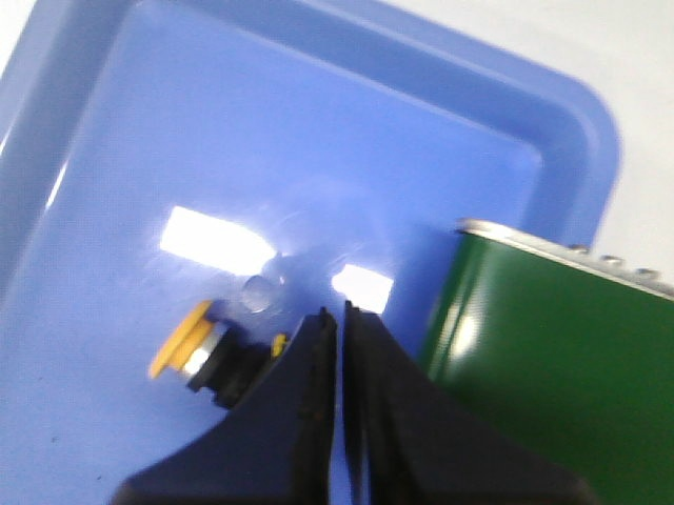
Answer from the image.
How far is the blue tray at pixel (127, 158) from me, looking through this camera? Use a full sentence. From the viewpoint of this photo, the blue tray at pixel (127, 158) is 243 millimetres away.
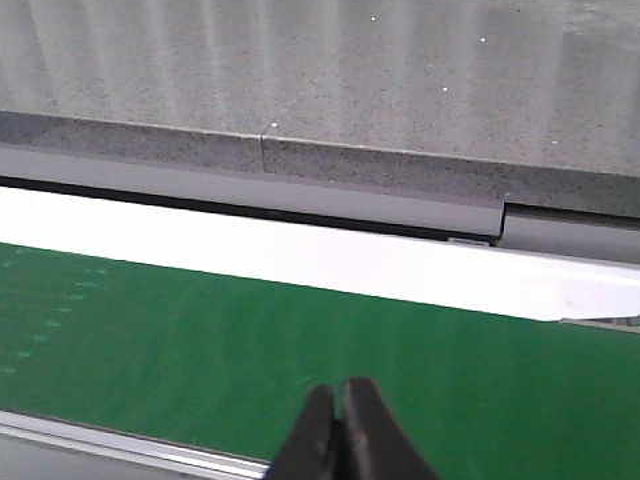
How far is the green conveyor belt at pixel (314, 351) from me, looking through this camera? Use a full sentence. From the viewpoint of this photo, the green conveyor belt at pixel (314, 351) is 402 millimetres away.
